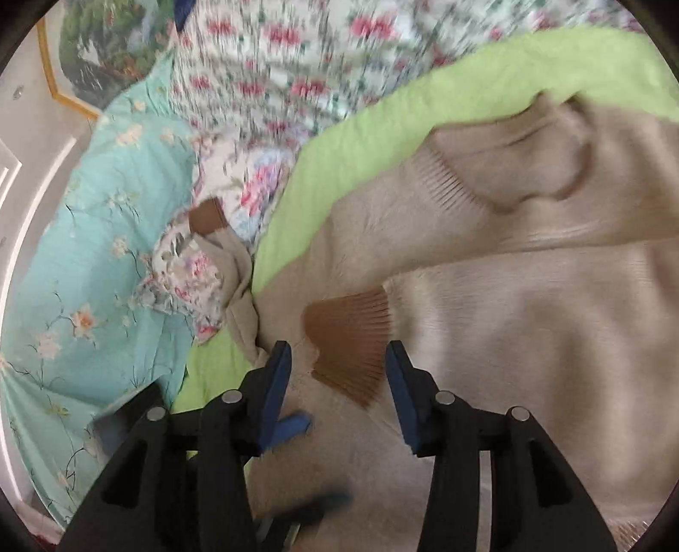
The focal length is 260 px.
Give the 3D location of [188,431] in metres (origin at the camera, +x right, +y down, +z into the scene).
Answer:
(-0.046, 0.048, 0.061)

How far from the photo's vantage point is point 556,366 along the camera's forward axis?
0.298 feet

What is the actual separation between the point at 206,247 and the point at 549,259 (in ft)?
1.564

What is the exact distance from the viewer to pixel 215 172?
0.444m

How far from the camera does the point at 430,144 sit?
180 mm

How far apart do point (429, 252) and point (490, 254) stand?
1.85 inches

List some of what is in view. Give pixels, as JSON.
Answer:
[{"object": "turquoise floral cover", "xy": [83, 276]}, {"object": "brown cuff", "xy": [353, 340]}]

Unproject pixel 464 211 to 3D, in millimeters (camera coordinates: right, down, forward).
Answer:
(85, -44, 162)

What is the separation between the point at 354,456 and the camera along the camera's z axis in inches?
6.05

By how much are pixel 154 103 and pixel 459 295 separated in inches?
29.13

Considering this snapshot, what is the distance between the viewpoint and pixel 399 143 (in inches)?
9.52

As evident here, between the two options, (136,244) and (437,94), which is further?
(136,244)

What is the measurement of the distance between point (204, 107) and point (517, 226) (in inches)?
22.11

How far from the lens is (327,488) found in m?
0.153

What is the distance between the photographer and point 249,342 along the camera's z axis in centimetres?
29.0

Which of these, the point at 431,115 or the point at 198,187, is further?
the point at 198,187

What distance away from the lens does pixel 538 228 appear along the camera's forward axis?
0.113 m

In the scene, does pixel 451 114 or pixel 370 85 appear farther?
pixel 370 85
